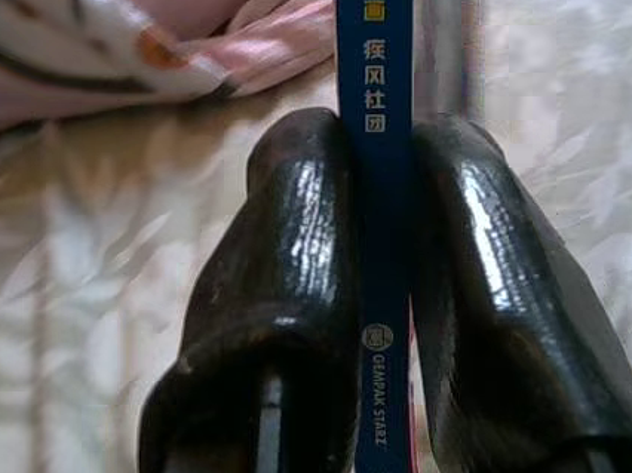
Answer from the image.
Query: From where this photo was taken, how far away is the spot at pixel (57, 286)? (Unit: inches)
Result: 11.4
Query: From where this photo was taken, how far away is the spot at pixel (109, 408)? (Unit: inches)
Result: 9.8
Query: From where this photo was taken, how far away is the spot at pixel (159, 300)? (Unit: inches)
Result: 11.1
Query: From where this photo was taken, how far away is the spot at pixel (454, 149)? (Unit: inches)
Result: 3.0
Query: From where this photo was taken, how far away is the spot at pixel (88, 104)? (Unit: inches)
Result: 13.5
